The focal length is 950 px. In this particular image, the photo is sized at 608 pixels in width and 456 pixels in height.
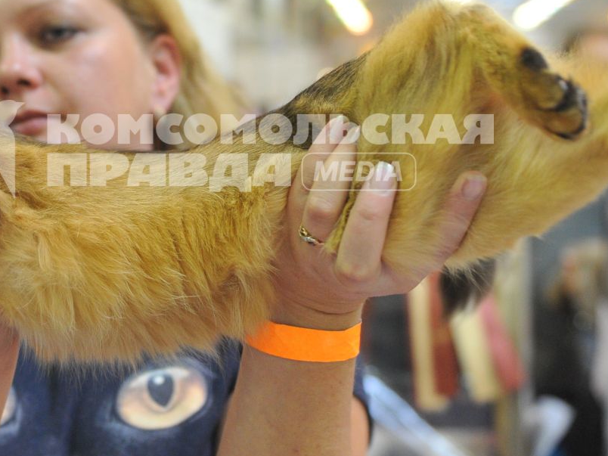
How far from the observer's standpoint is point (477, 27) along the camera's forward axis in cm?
125

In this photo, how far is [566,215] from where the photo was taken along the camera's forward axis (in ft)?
4.39

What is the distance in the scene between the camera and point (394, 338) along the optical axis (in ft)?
9.95

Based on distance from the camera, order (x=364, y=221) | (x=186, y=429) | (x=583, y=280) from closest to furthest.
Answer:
(x=364, y=221)
(x=186, y=429)
(x=583, y=280)

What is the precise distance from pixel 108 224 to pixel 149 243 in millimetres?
60

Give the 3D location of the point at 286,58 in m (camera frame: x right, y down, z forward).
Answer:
(-0.28, -2.76, 15.40)

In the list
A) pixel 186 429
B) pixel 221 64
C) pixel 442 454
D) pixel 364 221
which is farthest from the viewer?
pixel 221 64

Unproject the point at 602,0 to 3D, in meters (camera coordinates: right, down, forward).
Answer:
(9.41, -7.26, 30.91)

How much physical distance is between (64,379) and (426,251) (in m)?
0.72

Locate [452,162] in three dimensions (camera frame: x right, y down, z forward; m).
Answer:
(0.20, -0.09, 1.31)

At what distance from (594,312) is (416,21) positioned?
96.1 inches

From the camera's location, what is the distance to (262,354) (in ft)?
4.45

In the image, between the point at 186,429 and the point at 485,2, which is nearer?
the point at 485,2

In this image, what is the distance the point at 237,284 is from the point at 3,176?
344mm

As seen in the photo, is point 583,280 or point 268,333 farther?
point 583,280

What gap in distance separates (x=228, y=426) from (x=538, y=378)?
2.44 m

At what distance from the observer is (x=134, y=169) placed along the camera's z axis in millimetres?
1302

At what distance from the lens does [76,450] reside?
1608 millimetres

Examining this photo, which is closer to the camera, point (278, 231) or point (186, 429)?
point (278, 231)

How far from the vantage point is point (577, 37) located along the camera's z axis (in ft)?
12.4

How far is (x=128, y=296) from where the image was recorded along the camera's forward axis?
126 centimetres

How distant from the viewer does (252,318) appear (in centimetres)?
132

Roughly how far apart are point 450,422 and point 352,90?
6.38 feet
